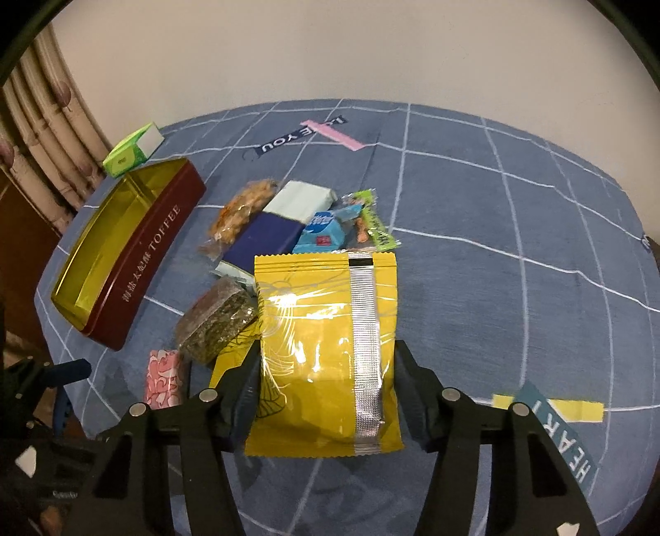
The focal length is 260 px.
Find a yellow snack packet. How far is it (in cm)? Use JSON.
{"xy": [326, 308], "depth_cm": 11.3}
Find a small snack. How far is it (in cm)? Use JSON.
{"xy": [225, 309], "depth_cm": 15.9}
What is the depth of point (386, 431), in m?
0.09
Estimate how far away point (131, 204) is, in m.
0.31
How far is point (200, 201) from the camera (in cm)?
27.6
